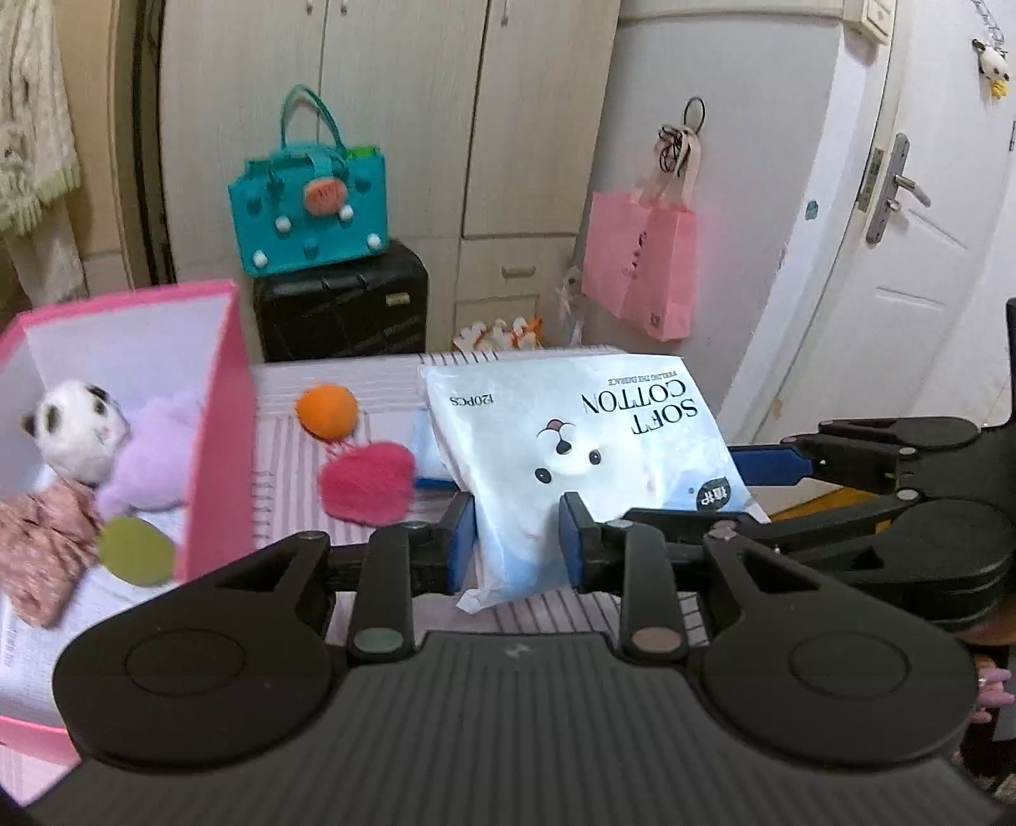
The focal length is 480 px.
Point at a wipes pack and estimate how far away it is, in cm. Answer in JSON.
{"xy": [622, 431], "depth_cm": 18.8}
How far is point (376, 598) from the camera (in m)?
0.073
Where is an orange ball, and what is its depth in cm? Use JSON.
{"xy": [326, 411], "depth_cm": 32.4}
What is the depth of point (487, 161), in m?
1.058
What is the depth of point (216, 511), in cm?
17.6
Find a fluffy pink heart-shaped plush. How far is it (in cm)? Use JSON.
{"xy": [365, 486], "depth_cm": 27.9}
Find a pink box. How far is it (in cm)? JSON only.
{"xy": [143, 345], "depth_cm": 27.9}
